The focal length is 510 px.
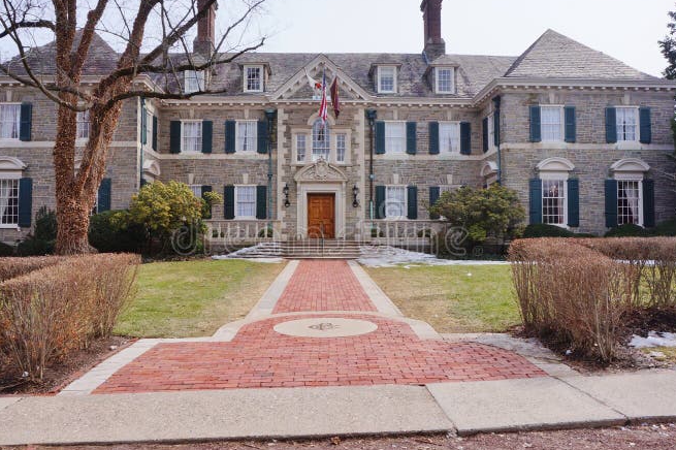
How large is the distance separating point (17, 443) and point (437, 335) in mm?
4752

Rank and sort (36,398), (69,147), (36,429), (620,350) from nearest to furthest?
(36,429) < (36,398) < (620,350) < (69,147)

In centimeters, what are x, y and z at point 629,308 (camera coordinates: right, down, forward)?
(326, 93, 575)

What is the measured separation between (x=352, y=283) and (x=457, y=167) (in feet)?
43.7

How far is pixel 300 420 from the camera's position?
12.3 ft

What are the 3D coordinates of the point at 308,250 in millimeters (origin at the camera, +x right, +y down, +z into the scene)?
(-1275, 1069, 21444)

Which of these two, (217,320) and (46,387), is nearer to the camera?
(46,387)

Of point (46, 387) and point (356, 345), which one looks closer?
point (46, 387)

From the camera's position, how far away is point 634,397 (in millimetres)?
4168

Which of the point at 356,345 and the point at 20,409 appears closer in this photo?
the point at 20,409

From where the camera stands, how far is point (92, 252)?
9247 millimetres

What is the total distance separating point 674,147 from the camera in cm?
2206

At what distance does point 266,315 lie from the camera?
27.5 feet

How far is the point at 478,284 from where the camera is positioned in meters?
11.7

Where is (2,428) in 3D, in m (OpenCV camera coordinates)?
(-2.46, 1.49, 3.65)

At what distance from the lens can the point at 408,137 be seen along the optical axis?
79.2 feet

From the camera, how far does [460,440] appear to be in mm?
3477

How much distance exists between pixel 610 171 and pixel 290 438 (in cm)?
2224

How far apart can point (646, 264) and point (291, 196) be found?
1828 cm

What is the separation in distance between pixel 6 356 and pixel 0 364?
0.20 meters

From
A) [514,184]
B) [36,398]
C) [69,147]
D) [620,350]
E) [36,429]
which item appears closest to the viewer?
[36,429]

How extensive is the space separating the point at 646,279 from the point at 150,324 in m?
6.85

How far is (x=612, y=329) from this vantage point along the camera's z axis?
521 cm
